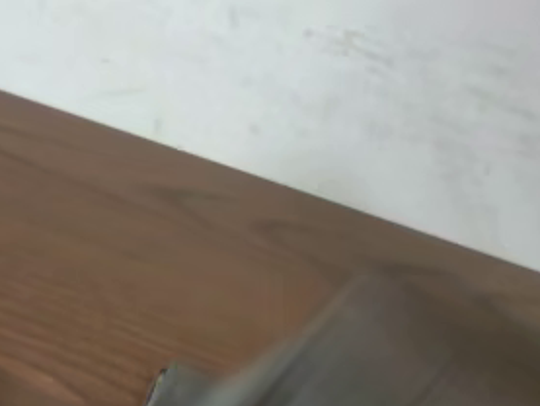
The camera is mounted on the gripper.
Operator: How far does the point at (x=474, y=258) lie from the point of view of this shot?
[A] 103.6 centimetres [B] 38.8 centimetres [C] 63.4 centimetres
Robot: [C]
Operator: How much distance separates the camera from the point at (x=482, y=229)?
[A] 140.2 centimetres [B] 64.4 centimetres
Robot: [B]
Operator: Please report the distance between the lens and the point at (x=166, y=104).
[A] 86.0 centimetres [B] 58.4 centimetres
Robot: [B]
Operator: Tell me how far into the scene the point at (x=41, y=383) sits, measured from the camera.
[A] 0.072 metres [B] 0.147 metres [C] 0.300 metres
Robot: [C]
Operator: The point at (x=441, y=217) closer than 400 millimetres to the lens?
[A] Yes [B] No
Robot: [B]
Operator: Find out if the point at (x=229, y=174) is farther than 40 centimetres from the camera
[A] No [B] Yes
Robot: [B]
